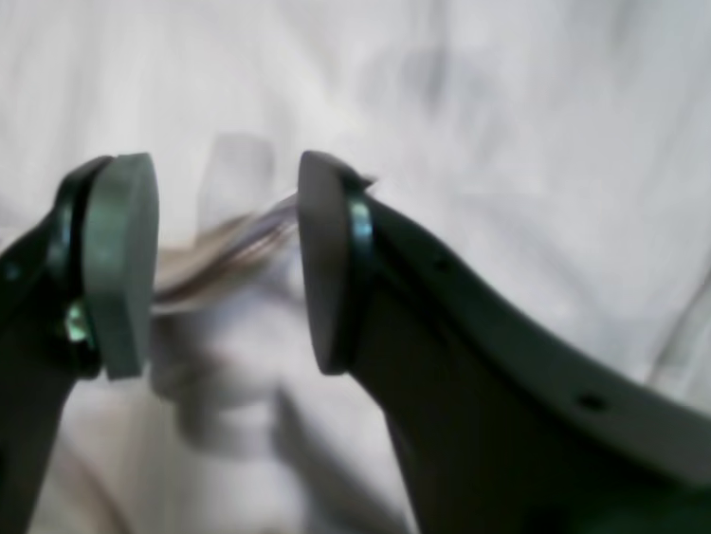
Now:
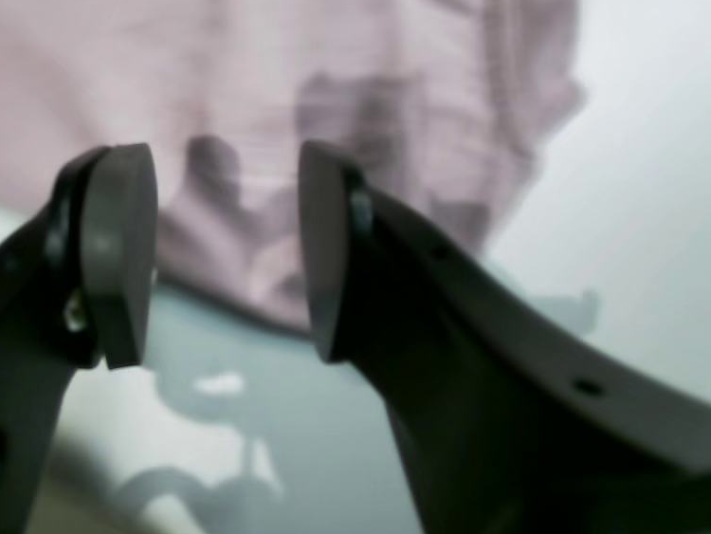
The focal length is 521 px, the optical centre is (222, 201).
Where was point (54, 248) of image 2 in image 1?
on the gripper
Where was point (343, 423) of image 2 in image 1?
out of view
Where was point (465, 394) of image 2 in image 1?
on the gripper
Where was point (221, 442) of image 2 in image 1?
out of view
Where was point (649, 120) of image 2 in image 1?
out of view
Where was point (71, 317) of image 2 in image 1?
on the gripper
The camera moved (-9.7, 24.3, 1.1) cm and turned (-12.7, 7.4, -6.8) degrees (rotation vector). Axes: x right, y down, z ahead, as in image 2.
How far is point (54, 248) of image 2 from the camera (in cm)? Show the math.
In image 1: it moves with the camera, so can't triangulate
Depth: about 8.4 cm
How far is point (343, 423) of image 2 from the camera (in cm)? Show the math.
In image 1: out of view, so can't triangulate
Depth: about 20.7 cm
